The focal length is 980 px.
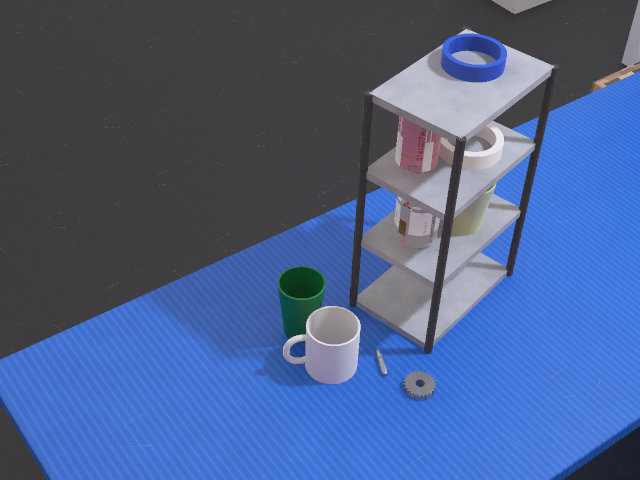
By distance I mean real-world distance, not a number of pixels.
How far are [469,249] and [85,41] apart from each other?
2.38 metres

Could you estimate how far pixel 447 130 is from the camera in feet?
4.22

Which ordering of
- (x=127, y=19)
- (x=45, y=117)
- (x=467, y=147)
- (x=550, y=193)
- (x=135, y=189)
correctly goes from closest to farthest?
(x=467, y=147), (x=550, y=193), (x=135, y=189), (x=45, y=117), (x=127, y=19)

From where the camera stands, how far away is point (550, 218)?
1.80 m

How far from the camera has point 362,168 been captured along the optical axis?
1.43 metres

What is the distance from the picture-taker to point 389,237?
1.53 metres

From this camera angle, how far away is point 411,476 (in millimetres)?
1379

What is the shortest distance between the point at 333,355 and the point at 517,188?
23.78 inches

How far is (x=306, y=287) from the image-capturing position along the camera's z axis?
155.1 centimetres

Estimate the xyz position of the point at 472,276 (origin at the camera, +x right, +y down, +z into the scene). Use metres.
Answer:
(0.258, 0.062, 1.664)

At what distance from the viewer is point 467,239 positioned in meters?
1.53

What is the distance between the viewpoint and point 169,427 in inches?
56.26

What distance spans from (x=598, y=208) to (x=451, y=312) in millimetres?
417

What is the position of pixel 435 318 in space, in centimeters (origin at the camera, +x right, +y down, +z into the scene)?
(17.5, 11.9, 149.4)

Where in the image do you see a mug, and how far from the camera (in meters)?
[324, 356], 1.458 meters

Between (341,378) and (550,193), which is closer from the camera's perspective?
(341,378)

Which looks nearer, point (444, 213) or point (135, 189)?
point (444, 213)

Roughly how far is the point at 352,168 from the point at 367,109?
5.462 feet
